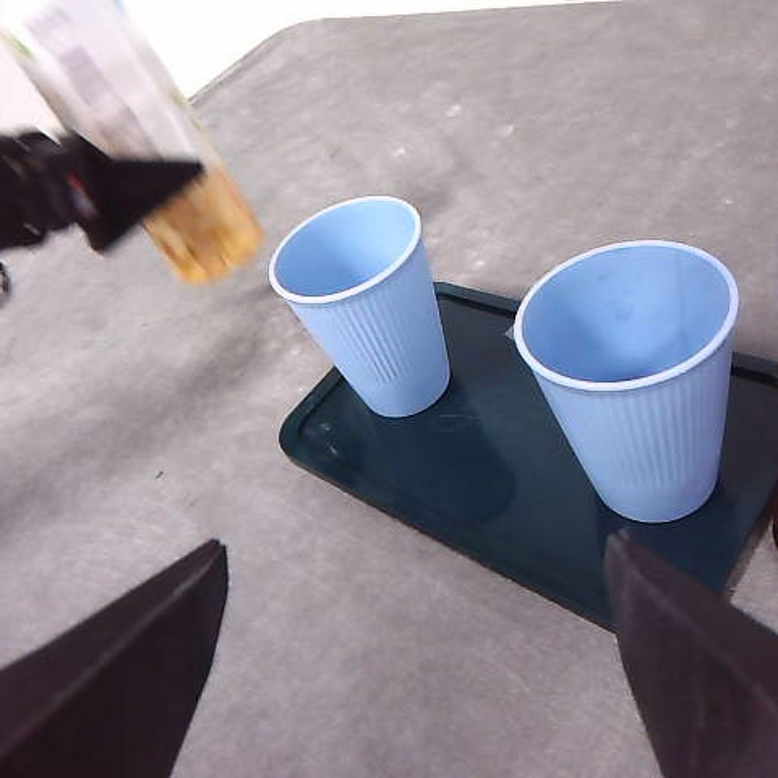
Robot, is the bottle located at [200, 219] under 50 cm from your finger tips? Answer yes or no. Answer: Yes
